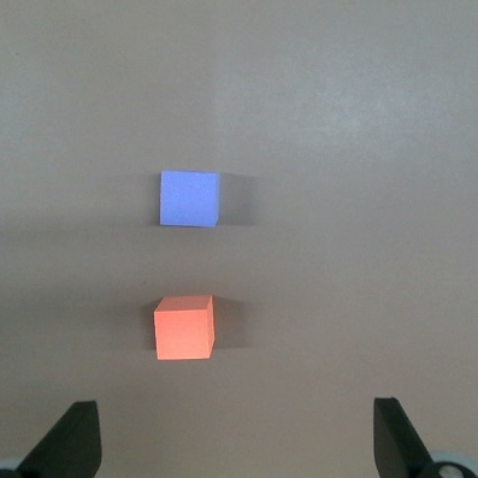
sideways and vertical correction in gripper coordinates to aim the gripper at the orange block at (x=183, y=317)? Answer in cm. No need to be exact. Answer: 8 cm to the left, then 7 cm down
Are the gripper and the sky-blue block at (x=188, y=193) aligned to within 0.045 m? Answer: Nope
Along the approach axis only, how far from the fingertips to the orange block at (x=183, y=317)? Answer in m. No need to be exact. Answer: ~0.37 m
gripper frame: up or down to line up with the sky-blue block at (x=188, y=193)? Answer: Up
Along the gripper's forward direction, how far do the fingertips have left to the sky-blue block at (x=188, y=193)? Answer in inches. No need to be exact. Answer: ~14 in
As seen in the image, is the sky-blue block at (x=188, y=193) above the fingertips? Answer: Yep
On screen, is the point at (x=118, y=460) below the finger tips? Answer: Yep
